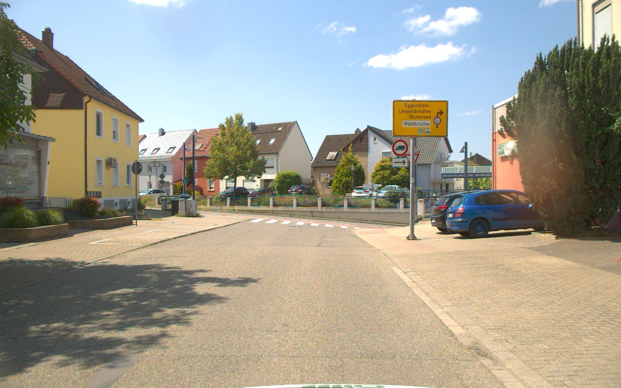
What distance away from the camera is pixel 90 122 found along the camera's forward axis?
3299 centimetres

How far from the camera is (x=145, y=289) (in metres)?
8.31

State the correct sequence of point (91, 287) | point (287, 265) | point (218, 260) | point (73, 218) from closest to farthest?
1. point (91, 287)
2. point (287, 265)
3. point (218, 260)
4. point (73, 218)

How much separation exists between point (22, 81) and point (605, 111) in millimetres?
13872

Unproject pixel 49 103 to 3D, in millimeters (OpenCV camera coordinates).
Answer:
(-16202, -5083, 31838)

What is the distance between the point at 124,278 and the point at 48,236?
9.30 m

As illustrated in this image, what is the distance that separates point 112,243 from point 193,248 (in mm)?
3059

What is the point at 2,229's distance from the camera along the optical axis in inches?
637

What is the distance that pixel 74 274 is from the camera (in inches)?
414

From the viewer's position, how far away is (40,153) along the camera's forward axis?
2515 cm

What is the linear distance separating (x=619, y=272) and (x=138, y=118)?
3964 cm

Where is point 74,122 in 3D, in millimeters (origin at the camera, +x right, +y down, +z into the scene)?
(-14814, -4013, 32049)

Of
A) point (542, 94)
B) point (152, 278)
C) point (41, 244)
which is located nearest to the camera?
point (152, 278)

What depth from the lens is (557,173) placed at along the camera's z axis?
564 inches

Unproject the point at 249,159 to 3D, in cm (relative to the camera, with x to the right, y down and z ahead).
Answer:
(-686, -315, 5458)

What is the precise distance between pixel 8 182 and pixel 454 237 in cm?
1893

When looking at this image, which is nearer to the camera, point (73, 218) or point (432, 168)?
point (73, 218)

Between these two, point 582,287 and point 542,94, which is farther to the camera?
point 542,94

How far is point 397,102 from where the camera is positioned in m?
18.6

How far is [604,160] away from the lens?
1400 cm

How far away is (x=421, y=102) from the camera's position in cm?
1862

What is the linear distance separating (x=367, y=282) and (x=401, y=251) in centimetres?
479

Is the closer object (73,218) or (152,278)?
(152,278)
